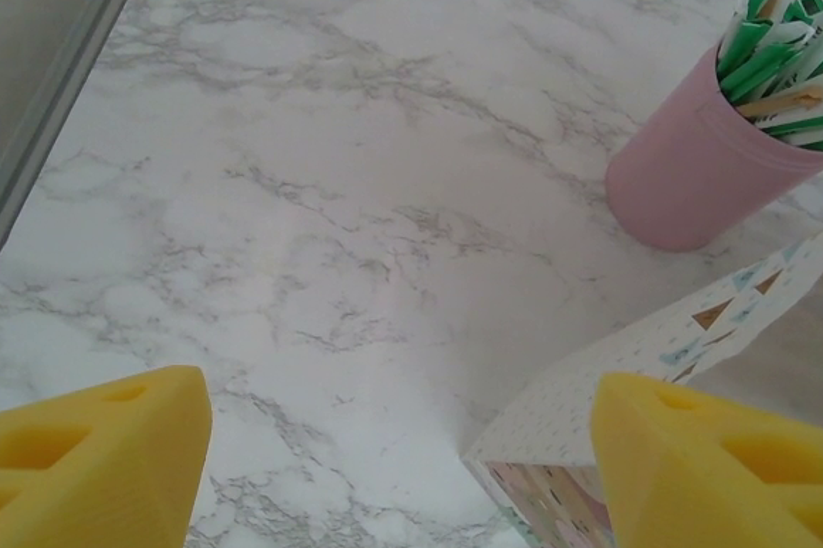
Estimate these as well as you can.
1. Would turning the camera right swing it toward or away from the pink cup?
Toward
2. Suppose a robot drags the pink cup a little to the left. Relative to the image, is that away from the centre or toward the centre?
Toward the centre
